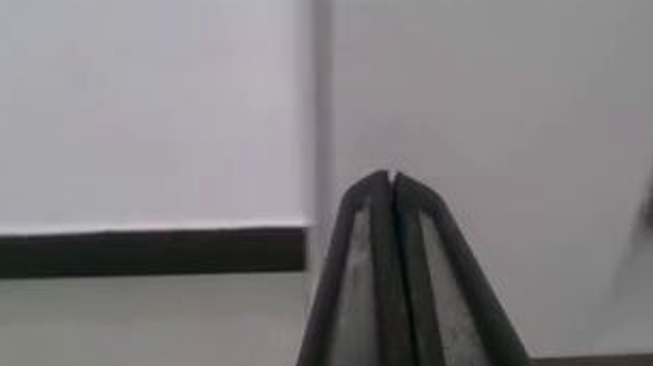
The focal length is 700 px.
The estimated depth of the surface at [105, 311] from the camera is 66.2 cm.
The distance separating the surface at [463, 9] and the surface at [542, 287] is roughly 21.0 cm.
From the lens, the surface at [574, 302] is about 47.2 cm away.
